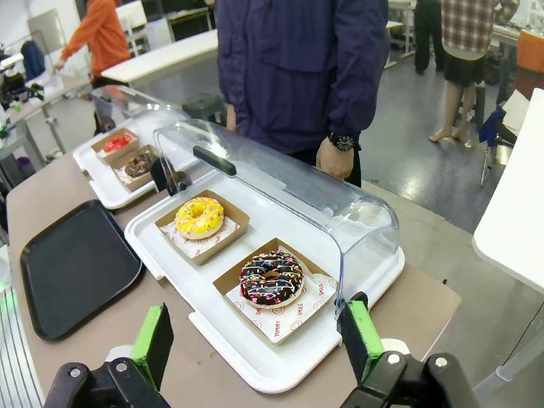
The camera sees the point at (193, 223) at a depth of 19 inches.
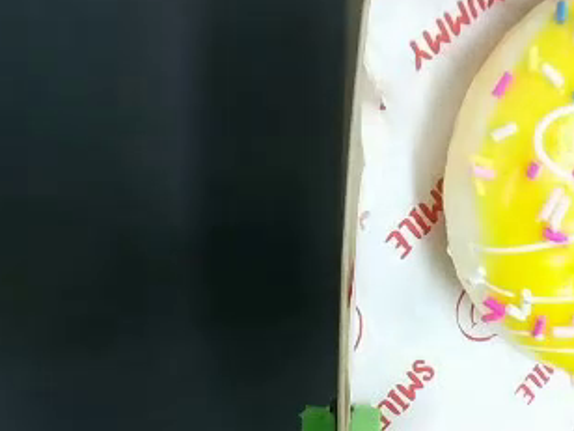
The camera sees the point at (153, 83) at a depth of 8 inches.
